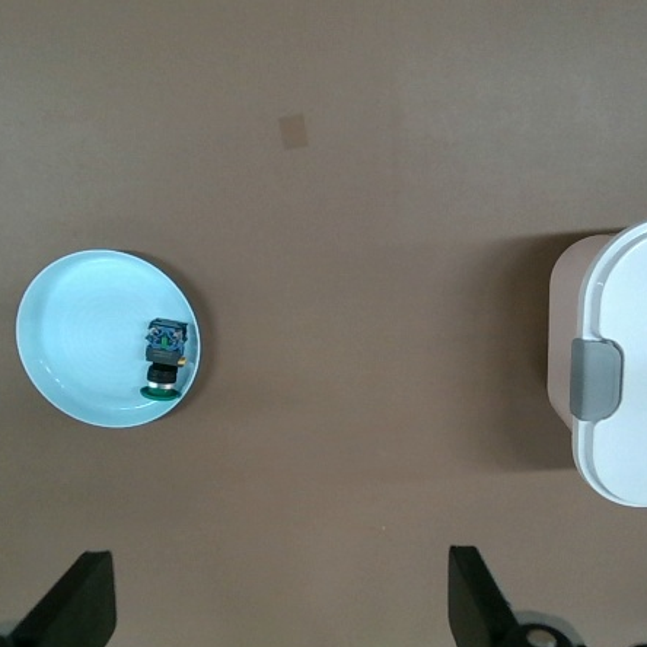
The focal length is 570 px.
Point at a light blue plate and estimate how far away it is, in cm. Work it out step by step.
Pixel: (88, 309)
Endpoints: (16, 338), (198, 338)
Size in pixels = 198 − 16 = 182 px
Actual size ≈ 18.3 cm
Distance from the camera = focal length × actual size / size in pixels = 570 × 18.3 / 182 = 57.3 cm
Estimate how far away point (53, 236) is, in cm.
55.7
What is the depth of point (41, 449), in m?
0.615
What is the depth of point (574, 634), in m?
0.675
